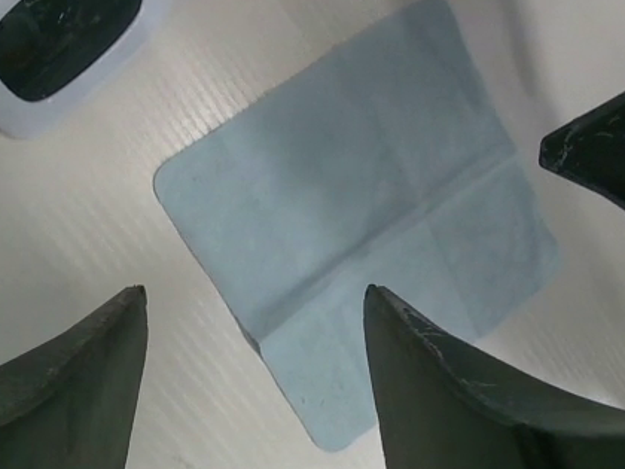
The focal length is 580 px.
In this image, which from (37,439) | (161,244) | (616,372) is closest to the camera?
(37,439)

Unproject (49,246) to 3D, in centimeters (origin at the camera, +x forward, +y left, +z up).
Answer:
(17.9, 8.4, -0.4)

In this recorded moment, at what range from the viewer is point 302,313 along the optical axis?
0.218 m

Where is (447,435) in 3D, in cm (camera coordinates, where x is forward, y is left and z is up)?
(8.9, -2.0, -3.0)

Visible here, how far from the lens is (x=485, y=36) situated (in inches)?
9.56

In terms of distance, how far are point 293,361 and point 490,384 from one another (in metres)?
0.137

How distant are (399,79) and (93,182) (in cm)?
12.1

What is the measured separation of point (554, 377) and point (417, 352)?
0.198 metres

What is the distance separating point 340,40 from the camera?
0.216 metres

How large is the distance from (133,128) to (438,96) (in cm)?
12.1

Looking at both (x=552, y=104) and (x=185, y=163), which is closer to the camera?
(x=185, y=163)

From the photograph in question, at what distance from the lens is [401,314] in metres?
0.123

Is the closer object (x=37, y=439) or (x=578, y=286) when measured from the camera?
(x=37, y=439)

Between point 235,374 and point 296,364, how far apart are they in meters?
0.024

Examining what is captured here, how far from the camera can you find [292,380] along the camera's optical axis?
0.218 m

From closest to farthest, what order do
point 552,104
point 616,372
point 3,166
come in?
point 3,166, point 552,104, point 616,372

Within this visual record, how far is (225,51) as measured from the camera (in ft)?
0.650

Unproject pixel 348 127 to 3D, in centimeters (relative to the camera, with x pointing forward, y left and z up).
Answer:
(22.0, -1.3, 4.0)

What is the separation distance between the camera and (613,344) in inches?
11.35

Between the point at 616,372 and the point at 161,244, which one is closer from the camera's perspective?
the point at 161,244

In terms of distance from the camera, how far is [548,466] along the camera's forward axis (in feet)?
0.191

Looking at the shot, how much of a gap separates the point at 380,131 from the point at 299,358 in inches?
3.59

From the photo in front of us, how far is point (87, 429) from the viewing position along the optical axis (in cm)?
9.5
